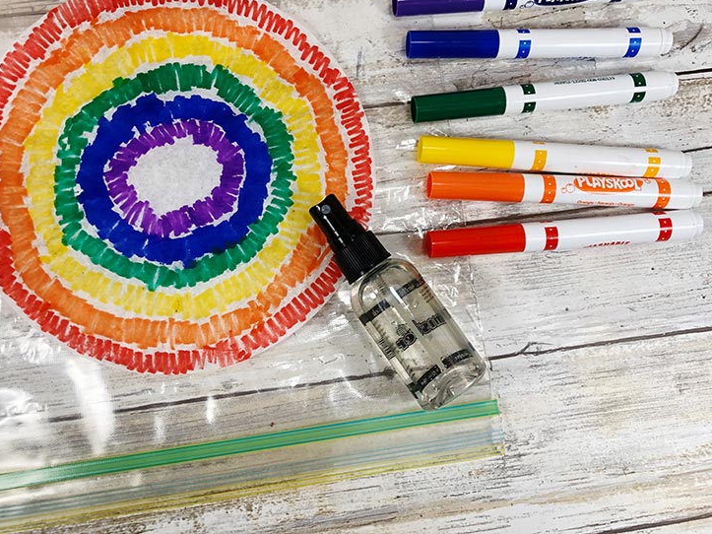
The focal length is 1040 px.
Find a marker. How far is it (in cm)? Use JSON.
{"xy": [566, 233], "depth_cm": 52.9}
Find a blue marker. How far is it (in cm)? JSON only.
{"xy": [540, 42], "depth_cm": 53.6}
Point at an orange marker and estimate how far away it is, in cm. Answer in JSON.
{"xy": [563, 188], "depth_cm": 53.0}
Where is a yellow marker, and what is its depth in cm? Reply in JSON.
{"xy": [552, 158], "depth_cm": 53.1}
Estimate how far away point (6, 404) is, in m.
0.507
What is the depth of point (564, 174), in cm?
54.5
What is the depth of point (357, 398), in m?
0.522
